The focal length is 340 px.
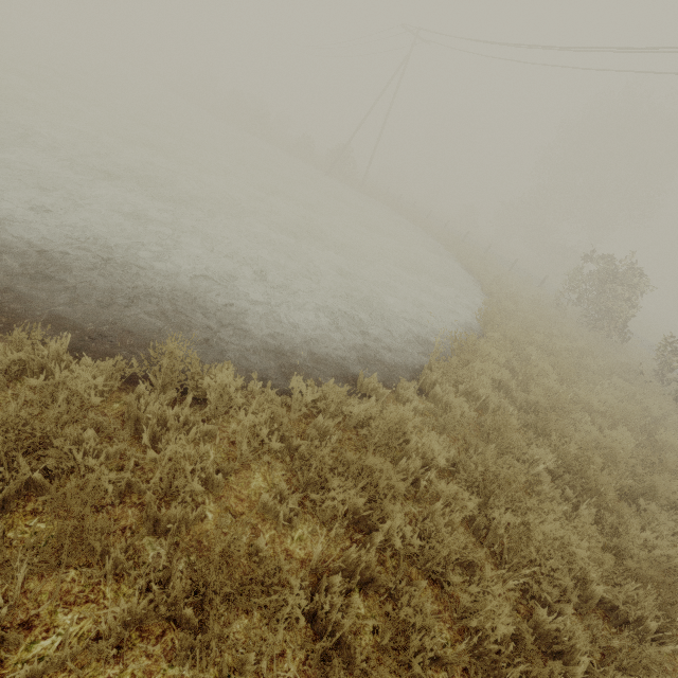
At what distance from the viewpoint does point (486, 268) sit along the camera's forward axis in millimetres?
19266

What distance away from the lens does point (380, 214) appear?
2469cm

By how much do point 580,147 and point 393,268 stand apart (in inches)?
1358

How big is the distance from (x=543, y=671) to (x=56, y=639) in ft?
10.5

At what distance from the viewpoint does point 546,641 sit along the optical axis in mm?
2922

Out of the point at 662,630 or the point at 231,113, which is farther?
the point at 231,113

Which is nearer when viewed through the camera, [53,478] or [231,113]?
[53,478]

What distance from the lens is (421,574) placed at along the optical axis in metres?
3.07

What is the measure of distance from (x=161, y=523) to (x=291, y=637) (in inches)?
47.0

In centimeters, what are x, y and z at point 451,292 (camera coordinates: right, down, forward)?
(439, -179, 1320)

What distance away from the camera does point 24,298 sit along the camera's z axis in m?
3.92

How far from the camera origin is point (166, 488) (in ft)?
8.94

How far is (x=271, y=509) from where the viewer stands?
2914mm

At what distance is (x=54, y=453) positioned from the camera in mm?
2273

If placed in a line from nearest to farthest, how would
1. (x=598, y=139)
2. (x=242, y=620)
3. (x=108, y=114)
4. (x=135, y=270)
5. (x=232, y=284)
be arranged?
(x=242, y=620), (x=135, y=270), (x=232, y=284), (x=108, y=114), (x=598, y=139)

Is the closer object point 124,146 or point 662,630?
point 662,630

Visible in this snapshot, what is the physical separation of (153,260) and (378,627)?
6.10 metres

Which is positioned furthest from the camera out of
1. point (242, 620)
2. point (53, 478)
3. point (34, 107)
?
point (34, 107)

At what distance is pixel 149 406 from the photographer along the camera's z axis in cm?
292

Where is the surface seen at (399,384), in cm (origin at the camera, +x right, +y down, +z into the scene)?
(94, 69, 522)

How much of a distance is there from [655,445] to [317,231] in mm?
11562

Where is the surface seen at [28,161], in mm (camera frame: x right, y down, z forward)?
(-6839, -3903, 7457)
